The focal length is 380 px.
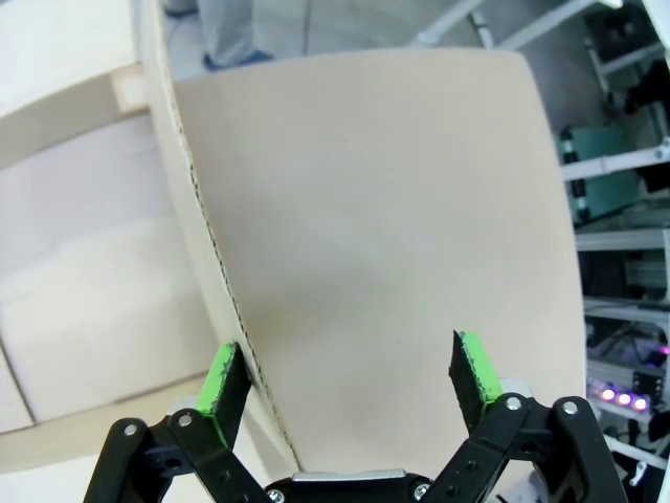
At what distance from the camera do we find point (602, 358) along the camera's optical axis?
1166 millimetres

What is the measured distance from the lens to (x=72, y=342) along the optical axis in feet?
0.94

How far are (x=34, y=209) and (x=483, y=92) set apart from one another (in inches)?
19.92

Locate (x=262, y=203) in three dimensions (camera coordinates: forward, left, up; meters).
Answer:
(0.342, 0.067, 0.051)

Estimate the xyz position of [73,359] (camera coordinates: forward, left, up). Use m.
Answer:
(0.287, 0.243, -0.093)

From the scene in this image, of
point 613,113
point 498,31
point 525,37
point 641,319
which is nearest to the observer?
point 641,319

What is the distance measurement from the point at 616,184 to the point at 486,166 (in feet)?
5.30

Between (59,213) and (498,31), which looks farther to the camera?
(498,31)

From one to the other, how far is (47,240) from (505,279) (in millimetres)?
487

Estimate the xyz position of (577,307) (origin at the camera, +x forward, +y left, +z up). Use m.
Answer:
(0.462, -0.341, -0.068)

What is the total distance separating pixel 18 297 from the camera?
0.27m

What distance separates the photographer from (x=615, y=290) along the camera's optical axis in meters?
1.45

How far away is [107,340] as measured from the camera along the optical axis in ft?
0.97

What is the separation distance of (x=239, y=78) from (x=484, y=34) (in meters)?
1.56

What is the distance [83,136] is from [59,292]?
0.14m

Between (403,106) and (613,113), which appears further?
(613,113)

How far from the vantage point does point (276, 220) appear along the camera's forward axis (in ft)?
1.14

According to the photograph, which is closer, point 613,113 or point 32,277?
point 32,277

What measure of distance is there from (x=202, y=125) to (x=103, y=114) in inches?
3.73

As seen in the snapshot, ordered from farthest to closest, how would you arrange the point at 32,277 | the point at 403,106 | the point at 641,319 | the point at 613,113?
the point at 613,113, the point at 641,319, the point at 403,106, the point at 32,277

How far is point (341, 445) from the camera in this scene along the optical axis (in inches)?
14.46

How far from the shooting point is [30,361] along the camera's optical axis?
0.27 metres

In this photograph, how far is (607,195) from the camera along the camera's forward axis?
4.760ft
